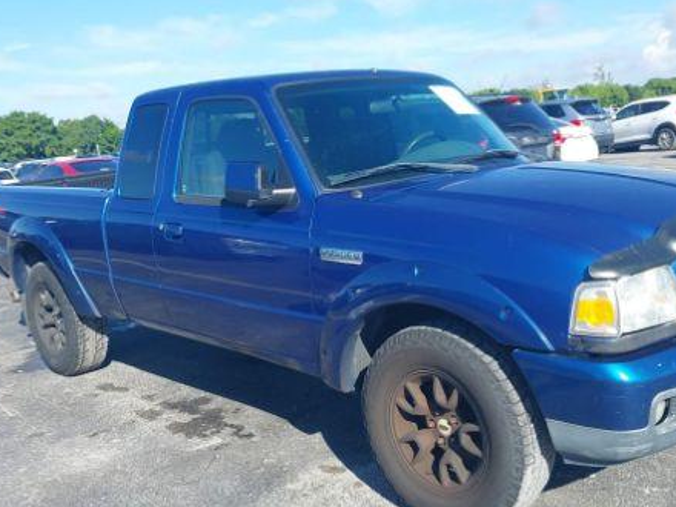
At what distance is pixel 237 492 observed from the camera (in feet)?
12.4

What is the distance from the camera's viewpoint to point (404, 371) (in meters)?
3.23

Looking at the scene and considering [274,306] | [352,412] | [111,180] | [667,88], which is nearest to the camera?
[274,306]

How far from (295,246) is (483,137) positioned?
4.37ft

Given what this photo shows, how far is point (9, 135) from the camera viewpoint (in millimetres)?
62955

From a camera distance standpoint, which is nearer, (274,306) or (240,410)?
(274,306)

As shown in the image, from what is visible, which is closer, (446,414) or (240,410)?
(446,414)

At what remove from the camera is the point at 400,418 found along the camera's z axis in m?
3.35

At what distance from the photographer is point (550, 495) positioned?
347cm

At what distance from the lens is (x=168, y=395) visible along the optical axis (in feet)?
17.3

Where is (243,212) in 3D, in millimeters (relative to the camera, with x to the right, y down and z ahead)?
(-453, -195, 3938)

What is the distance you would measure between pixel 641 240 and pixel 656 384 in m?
0.51

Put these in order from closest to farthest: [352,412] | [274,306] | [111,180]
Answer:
[274,306], [352,412], [111,180]

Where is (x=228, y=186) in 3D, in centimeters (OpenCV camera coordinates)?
(-50, -30, 374)

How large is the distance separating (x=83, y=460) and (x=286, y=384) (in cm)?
139

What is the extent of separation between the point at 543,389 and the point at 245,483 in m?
1.70

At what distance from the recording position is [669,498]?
11.0ft

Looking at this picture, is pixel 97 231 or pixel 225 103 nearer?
pixel 225 103

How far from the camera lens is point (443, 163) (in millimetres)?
3976

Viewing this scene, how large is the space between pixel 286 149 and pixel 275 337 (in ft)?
2.95

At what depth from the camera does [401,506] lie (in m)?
3.50

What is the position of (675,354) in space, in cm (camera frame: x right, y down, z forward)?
(117, 35, 275)

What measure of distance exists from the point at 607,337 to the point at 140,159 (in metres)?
3.02
